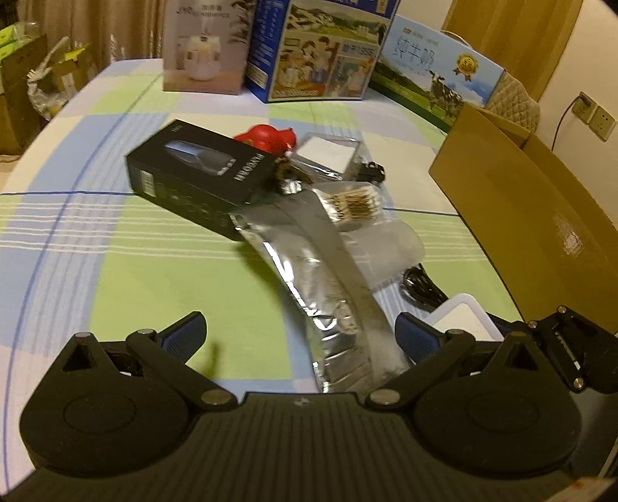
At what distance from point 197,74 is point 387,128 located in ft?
1.087

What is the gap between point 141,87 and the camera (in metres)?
0.379

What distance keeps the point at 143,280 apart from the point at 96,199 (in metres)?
0.114

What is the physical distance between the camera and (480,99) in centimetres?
44.7

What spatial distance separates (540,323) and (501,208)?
0.584 ft

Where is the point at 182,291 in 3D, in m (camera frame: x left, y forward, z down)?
(0.090, 0.202, 0.034)

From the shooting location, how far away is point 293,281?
6.62 inches

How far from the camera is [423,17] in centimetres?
55.7

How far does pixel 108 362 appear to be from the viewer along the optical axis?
6.4 cm

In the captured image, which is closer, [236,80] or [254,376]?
[254,376]

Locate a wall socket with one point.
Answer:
(595, 115)

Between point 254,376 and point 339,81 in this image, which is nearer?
point 254,376

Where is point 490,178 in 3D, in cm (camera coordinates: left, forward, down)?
(-23.2, 29.4, -8.3)

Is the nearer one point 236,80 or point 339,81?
point 236,80

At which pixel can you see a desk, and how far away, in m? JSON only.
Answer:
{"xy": [115, 216], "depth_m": 0.226}

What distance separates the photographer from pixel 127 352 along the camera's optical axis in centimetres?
7.8

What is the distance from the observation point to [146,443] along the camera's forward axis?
4.1cm

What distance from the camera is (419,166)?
406 mm

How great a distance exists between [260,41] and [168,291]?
0.386 m
